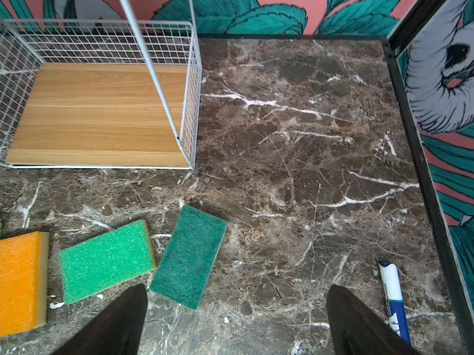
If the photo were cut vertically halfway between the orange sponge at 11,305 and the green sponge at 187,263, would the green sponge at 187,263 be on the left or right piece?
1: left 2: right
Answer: 2
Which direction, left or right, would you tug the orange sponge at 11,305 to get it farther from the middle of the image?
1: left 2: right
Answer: 1
